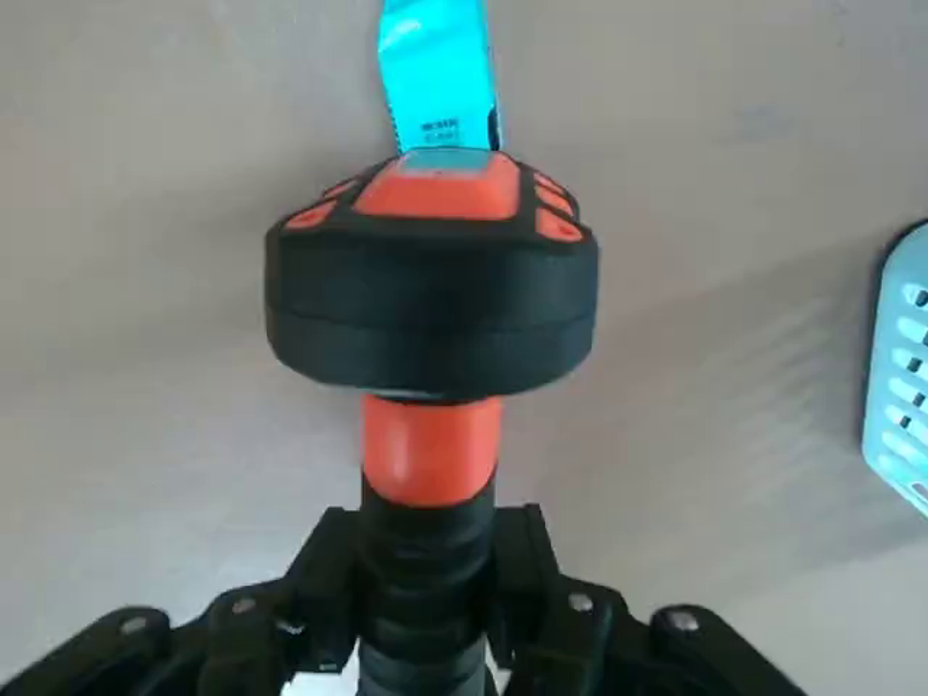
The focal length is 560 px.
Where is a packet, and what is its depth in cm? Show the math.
Position in the image: (437, 74)
Edge pixels: (381, 82), (491, 68)
Span in the image = sqrt((491 - 381)**2 + (82 - 68)**2) = 111 px
Physical span ~ 3.6 cm
Depth = focal length * physical span / span in the image = 560 * 3.6 / 111 = 18.2 cm
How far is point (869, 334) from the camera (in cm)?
32.9
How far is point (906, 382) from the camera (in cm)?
30.0
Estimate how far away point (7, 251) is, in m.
0.215
